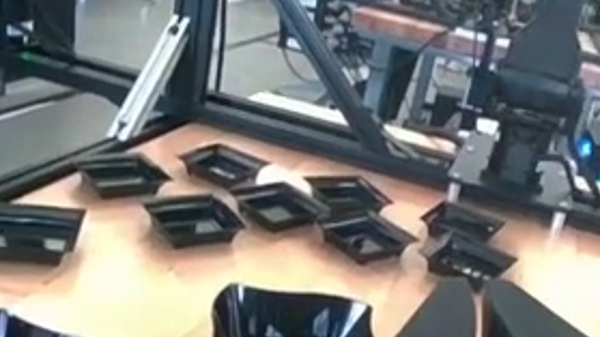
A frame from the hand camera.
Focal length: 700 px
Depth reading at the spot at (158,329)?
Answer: Roughly 41.1 cm.
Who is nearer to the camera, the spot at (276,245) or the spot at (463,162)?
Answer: The spot at (276,245).
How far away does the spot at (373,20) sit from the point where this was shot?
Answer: Roughly 184.6 cm.
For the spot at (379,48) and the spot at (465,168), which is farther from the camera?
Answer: The spot at (379,48).
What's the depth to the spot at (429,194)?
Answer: Roughly 67.8 cm.
